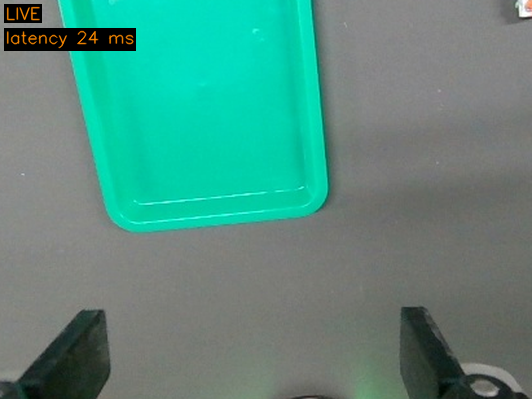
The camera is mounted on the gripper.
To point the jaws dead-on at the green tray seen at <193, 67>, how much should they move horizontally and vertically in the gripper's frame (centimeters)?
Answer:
left 9.7 centimetres / up 12.1 centimetres
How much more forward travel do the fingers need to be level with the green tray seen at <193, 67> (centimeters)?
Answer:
41.9 centimetres
